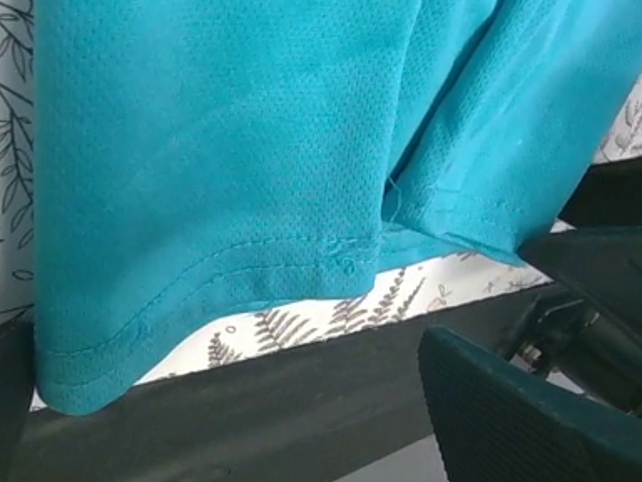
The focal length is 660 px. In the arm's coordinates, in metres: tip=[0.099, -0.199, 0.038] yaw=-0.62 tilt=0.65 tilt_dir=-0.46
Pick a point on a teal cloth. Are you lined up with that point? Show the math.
Teal cloth: pixel (328, 67)
Spot straight below the gripper: (190, 304)
Offset right in the picture: about 0.044 m
Offset up in the picture: about 0.045 m
Picture right, in the arm's axes = (cos(yaw), sin(yaw)) = (cos(-0.62), sin(-0.62)) = (0.814, -0.581)
Picture up, in the arm's axes = (-sin(yaw), cos(yaw)) = (0.581, 0.814)
Move = offset right * picture right + offset up * picture up = 0.044 * (0.814, -0.581) + 0.045 * (0.581, 0.814) = (0.062, 0.011) m
Goal = tip + move = (0.099, -0.199) + (0.062, 0.011) = (0.161, -0.188) m
Length of the move = sqrt(0.062^2 + 0.011^2) = 0.063 m
Lined up (within 0.02 m)? 0.063 >= 0.02, so no
